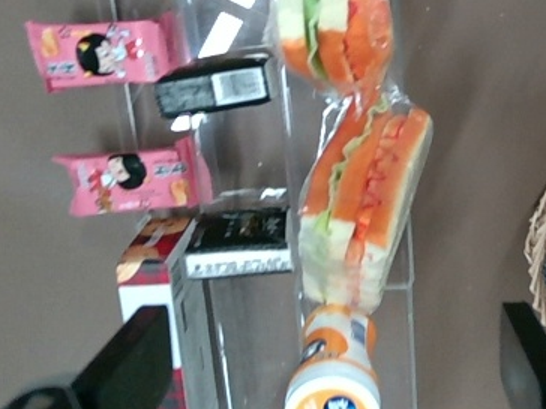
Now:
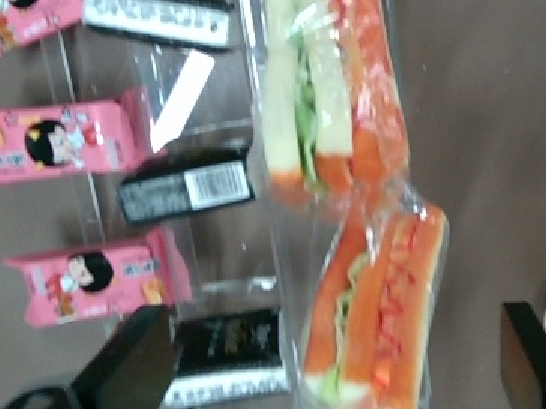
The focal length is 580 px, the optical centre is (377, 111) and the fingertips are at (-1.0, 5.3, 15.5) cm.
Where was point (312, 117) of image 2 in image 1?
[316, 3]
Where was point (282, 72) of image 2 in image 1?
out of view
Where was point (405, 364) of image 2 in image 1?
[383, 212]
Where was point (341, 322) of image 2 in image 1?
[334, 183]
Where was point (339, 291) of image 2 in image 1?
[335, 161]
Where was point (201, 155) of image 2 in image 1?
[226, 62]
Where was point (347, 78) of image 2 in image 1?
out of view
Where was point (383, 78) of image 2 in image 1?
out of view
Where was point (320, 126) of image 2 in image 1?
[322, 9]
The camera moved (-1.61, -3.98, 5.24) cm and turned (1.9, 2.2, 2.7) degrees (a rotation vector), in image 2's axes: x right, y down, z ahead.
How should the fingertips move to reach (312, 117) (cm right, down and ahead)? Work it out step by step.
Match in image 1: (316, 3)
Lens distortion: small
With the camera's turn undone = (316, 3) rotated by (-1.9, -2.2, -2.7) degrees = (289, 26)
Shift in y = 26 - 117 = -91 px
Pixels from centre = 26 - 111 = -85 px
Depth = (focal length * move down - pixels from centre * move ahead) / shift = (580 * (-3.98) - (-85) * 5.24) / (-91) = (-2308.4 - (-445.4)) / (-91) = -1863 / (-91) = 20.5 cm
Right of the camera = (x - centre x) * depth / focal length = (312 - 377) * 20.5 / 580 = -2.3 cm
Down from the camera = (y - centre y) * depth / focal length = (117 - 111) * 20.5 / 580 = 0.2 cm
Offset = (right, down, depth) - fingertips = (-2.3, 0.2, 20.5) - (-1.0, 5.3, 15.5) = (-1.3, -5.1, 5.0) cm
Between the fingers? no
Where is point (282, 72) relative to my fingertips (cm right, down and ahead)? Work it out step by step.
Match in image 1: out of view, so can't triangulate
Depth by eye: about 21.7 cm
Right of the camera = (x - centre x) * depth / focal length = (282 - 377) * 21.7 / 580 = -3.6 cm
Down from the camera = (y - centre y) * depth / focal length = (72 - 111) * 21.7 / 580 = -1.5 cm
Offset = (right, down, depth) - fingertips = (-3.6, -1.5, 21.7) - (-1.0, 5.3, 15.5) = (-2.6, -6.8, 6.2) cm
Between the fingers? no
